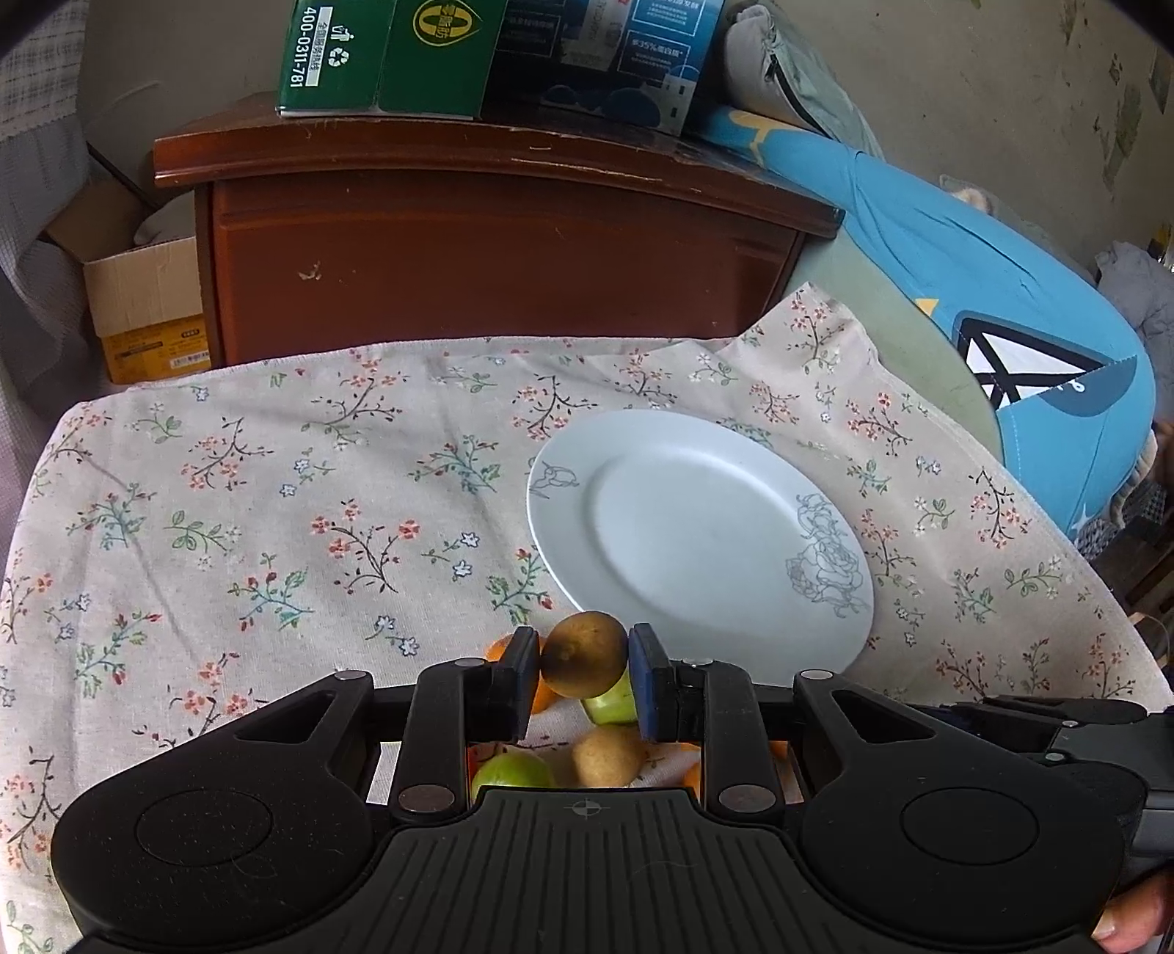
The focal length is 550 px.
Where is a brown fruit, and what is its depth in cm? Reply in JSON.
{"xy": [585, 654], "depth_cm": 15.0}
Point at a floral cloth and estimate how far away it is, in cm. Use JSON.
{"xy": [226, 538], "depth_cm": 22.6}
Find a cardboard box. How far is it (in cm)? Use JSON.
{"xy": [373, 74], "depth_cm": 20.0}
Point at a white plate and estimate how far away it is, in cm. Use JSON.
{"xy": [662, 518], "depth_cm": 30.0}
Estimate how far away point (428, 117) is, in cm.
23.1
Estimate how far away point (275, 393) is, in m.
0.295
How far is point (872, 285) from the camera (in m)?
0.370
